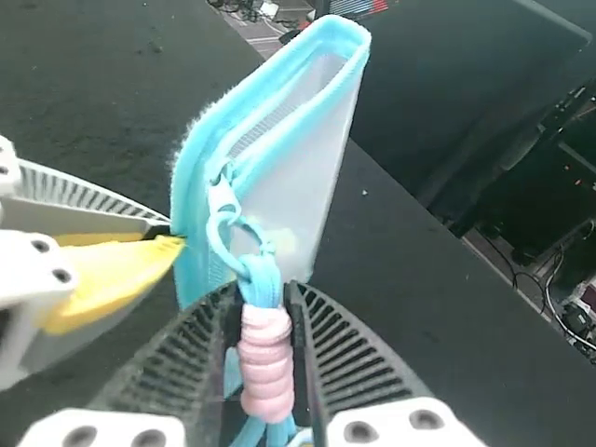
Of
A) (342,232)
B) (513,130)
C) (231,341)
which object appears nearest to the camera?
(231,341)

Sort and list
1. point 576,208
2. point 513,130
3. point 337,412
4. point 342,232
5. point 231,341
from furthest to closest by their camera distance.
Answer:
point 576,208 > point 513,130 > point 342,232 > point 231,341 > point 337,412

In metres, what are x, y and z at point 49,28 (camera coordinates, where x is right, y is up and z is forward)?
(-0.274, 0.209, 0.447)

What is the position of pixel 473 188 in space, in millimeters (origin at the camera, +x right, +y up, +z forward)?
(373, 78, 937)

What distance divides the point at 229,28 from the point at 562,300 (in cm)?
149.1

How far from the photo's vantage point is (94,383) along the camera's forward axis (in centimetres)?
26.1

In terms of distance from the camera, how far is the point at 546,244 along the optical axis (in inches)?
59.78

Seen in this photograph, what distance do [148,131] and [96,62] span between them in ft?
0.355

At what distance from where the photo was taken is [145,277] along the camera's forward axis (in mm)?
138

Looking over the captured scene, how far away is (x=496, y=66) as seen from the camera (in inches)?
26.35

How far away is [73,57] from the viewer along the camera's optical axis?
433 millimetres

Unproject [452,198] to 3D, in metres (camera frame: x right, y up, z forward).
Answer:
(0.327, 0.056, 0.940)

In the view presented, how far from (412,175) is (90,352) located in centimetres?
73.2

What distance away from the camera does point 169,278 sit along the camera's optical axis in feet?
1.046

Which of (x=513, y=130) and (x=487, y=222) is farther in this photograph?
(x=487, y=222)

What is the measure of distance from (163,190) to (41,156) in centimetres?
9.9

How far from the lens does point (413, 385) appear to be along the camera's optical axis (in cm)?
8.8

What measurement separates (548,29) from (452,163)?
0.285 m

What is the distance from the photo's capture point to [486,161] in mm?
848

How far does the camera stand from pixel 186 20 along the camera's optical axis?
1.778 ft

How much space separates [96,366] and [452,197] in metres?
0.824

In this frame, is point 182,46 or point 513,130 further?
point 513,130

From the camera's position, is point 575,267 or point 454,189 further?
point 575,267
